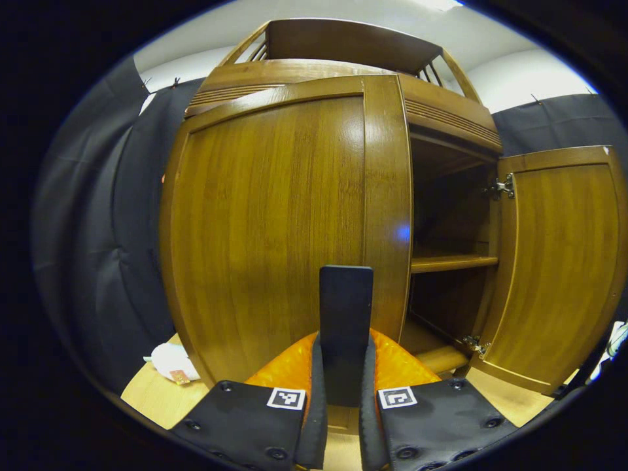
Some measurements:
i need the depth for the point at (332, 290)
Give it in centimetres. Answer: 12.0 centimetres.
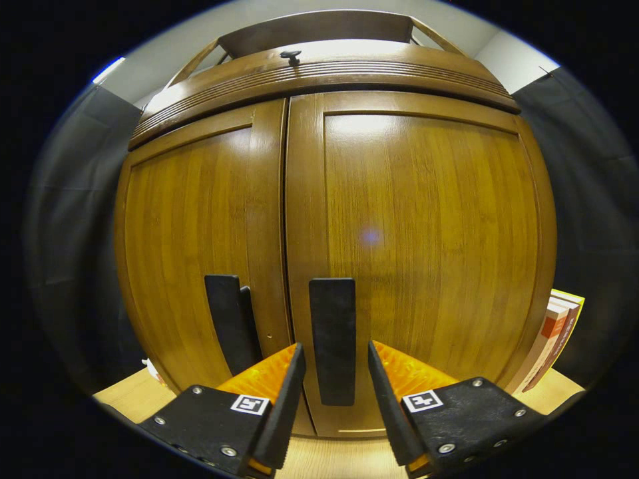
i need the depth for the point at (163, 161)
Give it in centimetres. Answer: 20.4 centimetres.
